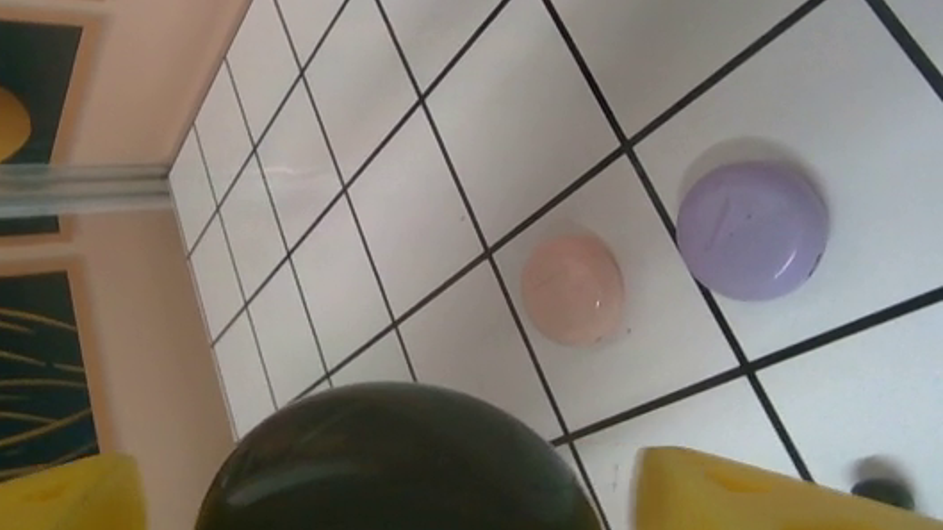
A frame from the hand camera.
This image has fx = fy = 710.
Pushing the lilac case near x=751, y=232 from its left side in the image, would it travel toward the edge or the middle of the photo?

the edge

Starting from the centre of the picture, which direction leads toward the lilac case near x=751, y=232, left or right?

right

